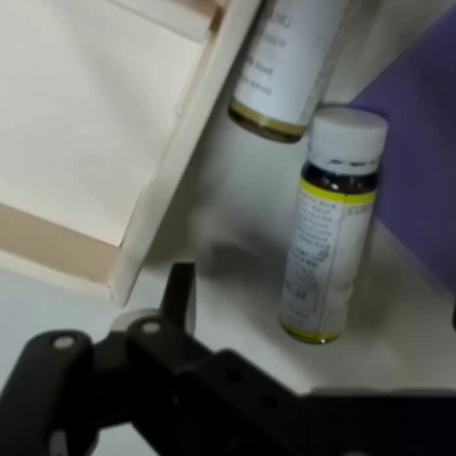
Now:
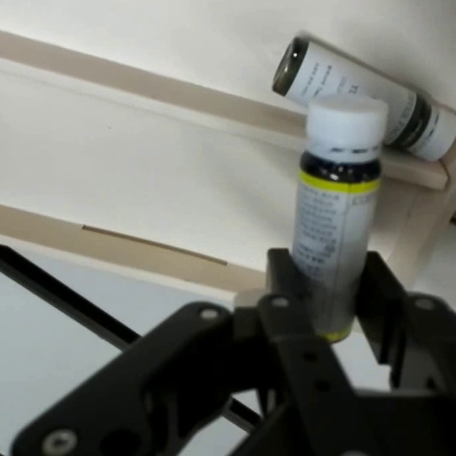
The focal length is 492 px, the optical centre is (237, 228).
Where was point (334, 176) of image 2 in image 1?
moved
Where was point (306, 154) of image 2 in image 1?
moved
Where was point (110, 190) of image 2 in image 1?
out of view
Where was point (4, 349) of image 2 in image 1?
out of view
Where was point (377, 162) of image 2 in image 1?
moved
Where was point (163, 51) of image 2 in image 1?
out of view
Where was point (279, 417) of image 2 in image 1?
on the gripper
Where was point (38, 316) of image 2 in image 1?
out of view
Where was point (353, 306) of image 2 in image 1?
on the gripper
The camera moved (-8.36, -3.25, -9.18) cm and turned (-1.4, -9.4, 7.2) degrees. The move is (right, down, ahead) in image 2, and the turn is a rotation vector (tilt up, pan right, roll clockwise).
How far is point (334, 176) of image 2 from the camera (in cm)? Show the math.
In image 1: it moved, so can't triangulate
Estimated depth ≈ 14.2 cm
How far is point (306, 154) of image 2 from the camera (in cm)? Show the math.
In image 1: it moved, so can't triangulate
Estimated depth ≈ 14.9 cm
